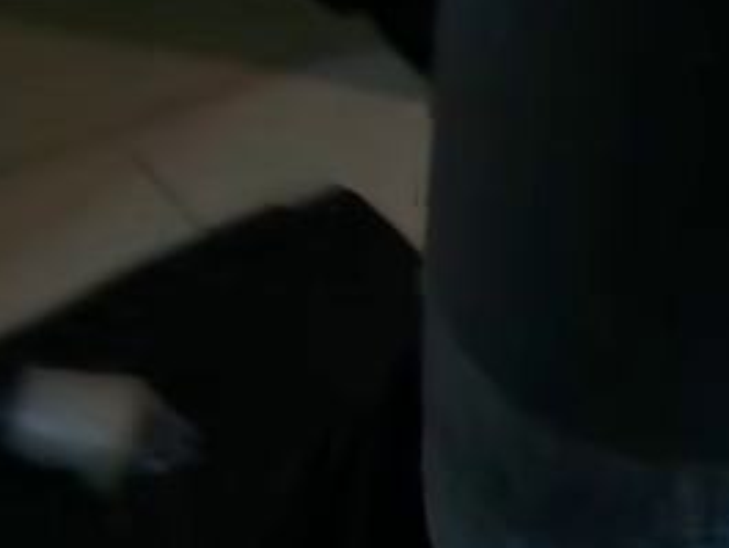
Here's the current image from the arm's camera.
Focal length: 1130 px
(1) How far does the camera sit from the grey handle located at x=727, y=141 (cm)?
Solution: approximately 4.3 cm
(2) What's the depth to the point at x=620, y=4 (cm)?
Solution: approximately 4.2 cm
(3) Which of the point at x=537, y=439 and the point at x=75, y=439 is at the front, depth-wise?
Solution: the point at x=537, y=439
